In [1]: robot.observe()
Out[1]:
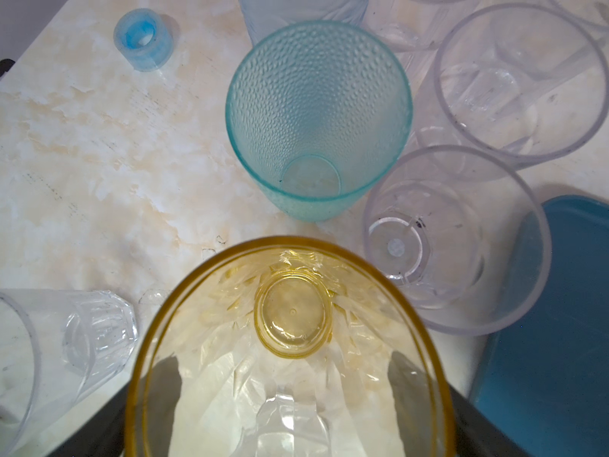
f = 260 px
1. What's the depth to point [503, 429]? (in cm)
approx. 19.2 centimetres
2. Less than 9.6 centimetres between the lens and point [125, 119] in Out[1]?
no
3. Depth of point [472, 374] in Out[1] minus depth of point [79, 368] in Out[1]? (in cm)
approx. 5.2 centimetres
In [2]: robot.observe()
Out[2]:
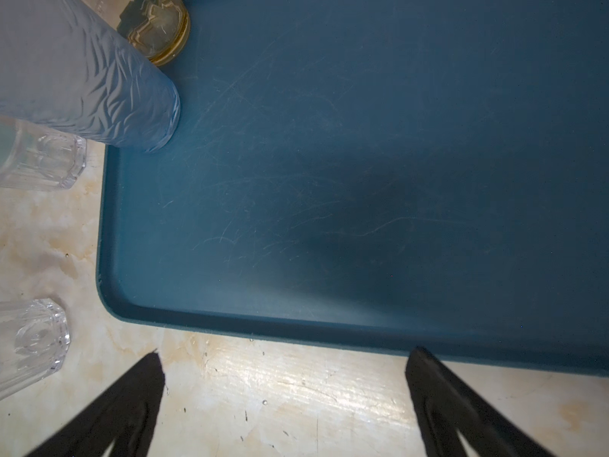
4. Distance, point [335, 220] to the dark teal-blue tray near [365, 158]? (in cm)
approx. 4.3 centimetres
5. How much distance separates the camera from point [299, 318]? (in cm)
approx. 17.4 centimetres
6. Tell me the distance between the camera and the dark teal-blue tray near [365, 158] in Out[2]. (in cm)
approx. 17.0 centimetres
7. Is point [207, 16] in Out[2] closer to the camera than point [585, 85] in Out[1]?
no
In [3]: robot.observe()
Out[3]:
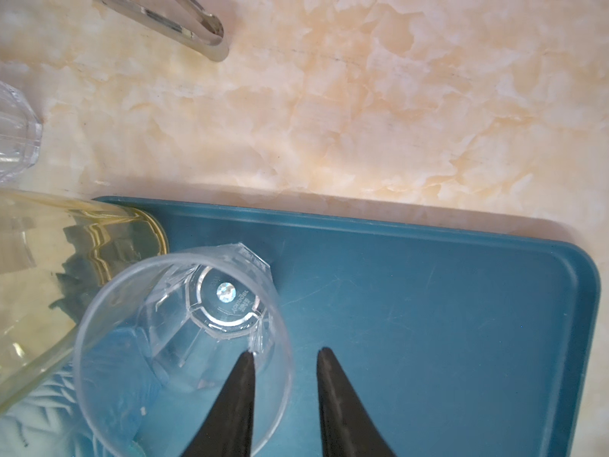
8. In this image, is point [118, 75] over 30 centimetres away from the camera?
no
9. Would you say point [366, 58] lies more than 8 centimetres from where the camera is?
yes
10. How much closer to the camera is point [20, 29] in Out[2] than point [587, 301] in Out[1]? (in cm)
10.6 centimetres
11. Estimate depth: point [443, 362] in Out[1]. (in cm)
approx. 20.2 centimetres
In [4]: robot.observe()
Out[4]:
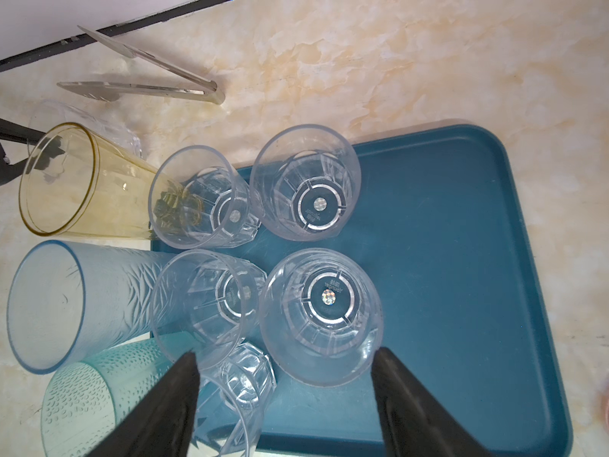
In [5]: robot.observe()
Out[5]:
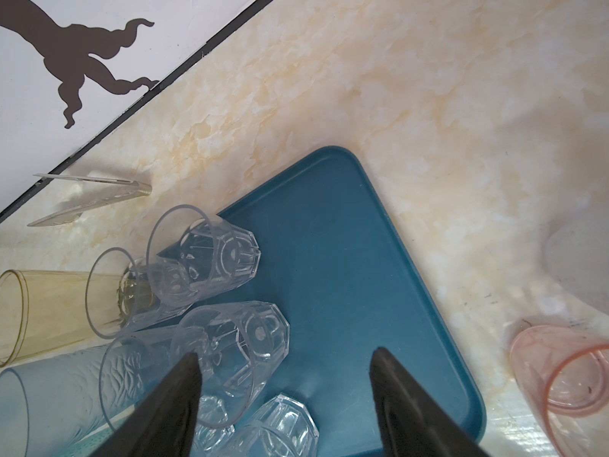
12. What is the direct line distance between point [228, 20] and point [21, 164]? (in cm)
approx. 48.8 centimetres
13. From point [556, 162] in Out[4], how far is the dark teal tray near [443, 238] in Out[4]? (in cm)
approx. 11.2 centimetres
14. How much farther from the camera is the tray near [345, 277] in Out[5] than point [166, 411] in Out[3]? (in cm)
6.7 centimetres
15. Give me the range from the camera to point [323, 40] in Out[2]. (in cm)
approx. 18.1 centimetres
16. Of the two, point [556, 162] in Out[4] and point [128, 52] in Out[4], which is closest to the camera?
point [556, 162] in Out[4]
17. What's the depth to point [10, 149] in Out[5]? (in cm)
approx. 42.4 centimetres
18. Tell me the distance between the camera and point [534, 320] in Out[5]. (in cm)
approx. 21.4 centimetres
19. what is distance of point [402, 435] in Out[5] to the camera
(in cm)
approx. 8.0 centimetres
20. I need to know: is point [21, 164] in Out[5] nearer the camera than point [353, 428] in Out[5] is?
no
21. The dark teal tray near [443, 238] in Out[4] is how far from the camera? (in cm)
approx. 24.8 centimetres
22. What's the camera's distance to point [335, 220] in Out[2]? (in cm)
approx. 17.2 centimetres
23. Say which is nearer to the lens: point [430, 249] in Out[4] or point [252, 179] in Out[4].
point [252, 179] in Out[4]
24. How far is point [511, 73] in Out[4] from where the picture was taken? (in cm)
approx. 25.4 centimetres
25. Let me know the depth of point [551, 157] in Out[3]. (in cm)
approx. 19.9 centimetres
